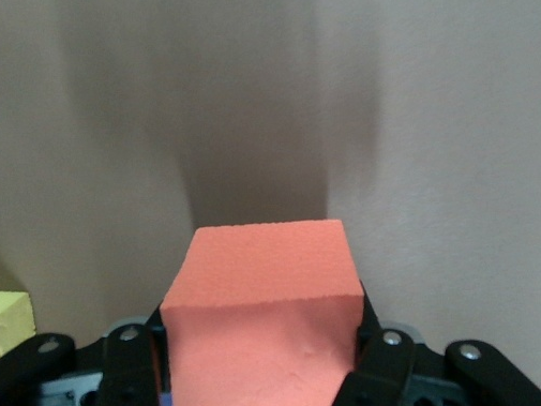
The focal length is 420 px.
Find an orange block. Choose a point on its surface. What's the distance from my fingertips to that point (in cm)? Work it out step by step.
Where the fingertips would meet: pixel (270, 311), depth ~ 16.4 cm
Orange block: pixel (261, 310), depth ~ 11.6 cm
Forward = object depth - fingertip depth = 11.6 - 16.4 = -4.8 cm
Right of the fingertips ~ 0.1 cm
Down from the fingertips ~ -1.9 cm
Distance = sqrt(forward**2 + right**2 + down**2) = sqrt((-4.8)**2 + 0.1**2 + (-1.9)**2) = 5.2 cm
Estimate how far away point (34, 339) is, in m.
0.107
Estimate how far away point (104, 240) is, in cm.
21.7
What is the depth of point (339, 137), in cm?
19.5
